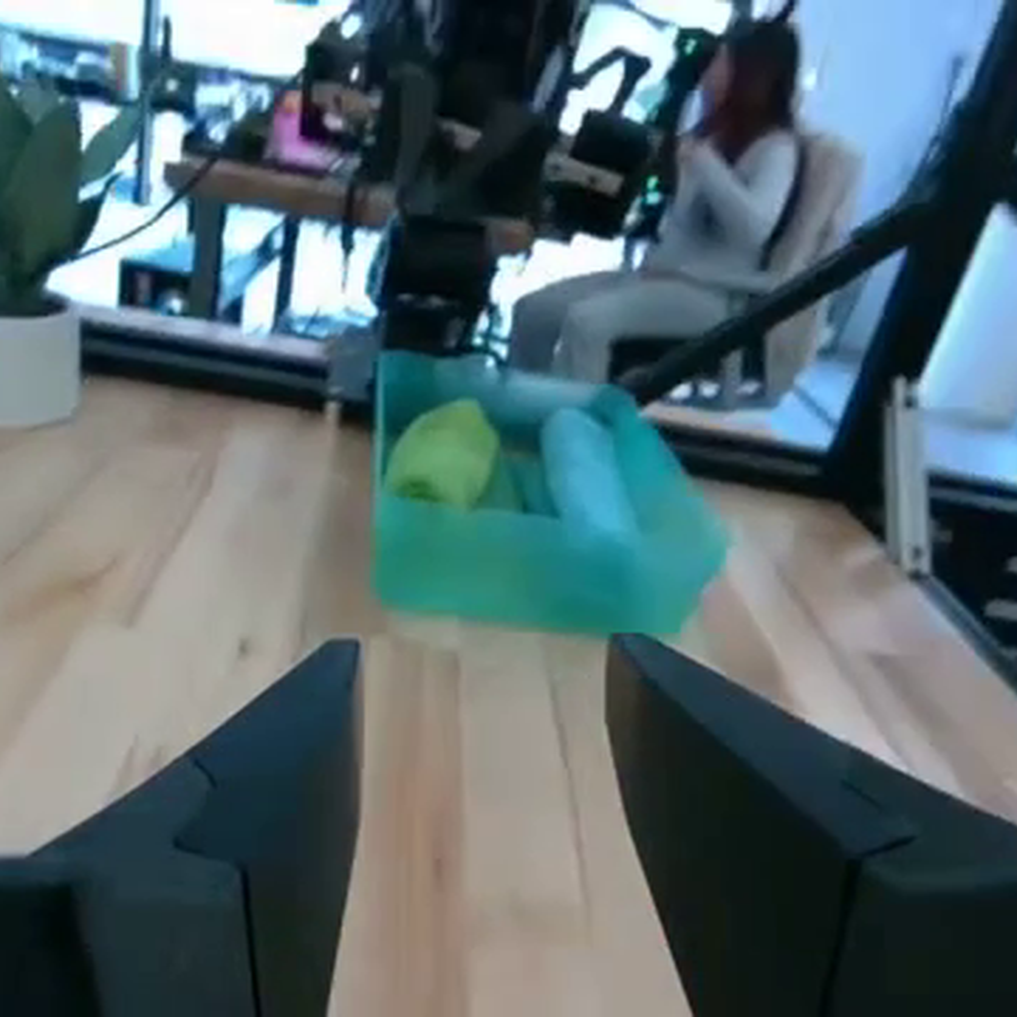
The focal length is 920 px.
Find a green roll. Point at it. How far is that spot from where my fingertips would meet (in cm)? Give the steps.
Where the fingertips would meet: at (479, 677), depth ≈ 11.0 cm
Green roll: at (442, 453), depth ≈ 53.5 cm
Ahead = object depth - fingertip depth = 53.5 - 11.0 = 42.5 cm
Right of the fingertips ≈ 1.7 cm
Down from the fingertips ≈ -5.7 cm
Straight-line distance = √(ahead² + right² + down²) = √(42.5² + 1.7² + (-5.7)²) = 42.9 cm
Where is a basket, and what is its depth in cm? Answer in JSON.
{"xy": [535, 574], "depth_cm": 46.4}
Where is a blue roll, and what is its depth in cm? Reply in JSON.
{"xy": [591, 473], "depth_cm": 56.2}
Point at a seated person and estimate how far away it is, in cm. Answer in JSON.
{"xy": [741, 170], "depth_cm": 219.1}
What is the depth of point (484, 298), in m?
0.668
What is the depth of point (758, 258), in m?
2.222
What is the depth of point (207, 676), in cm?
39.8
